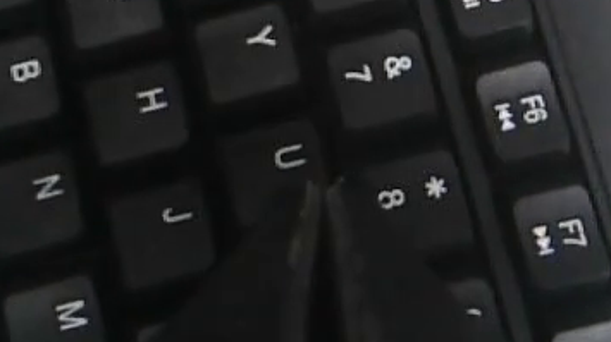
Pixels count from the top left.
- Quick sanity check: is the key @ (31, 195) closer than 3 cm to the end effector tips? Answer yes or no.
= no
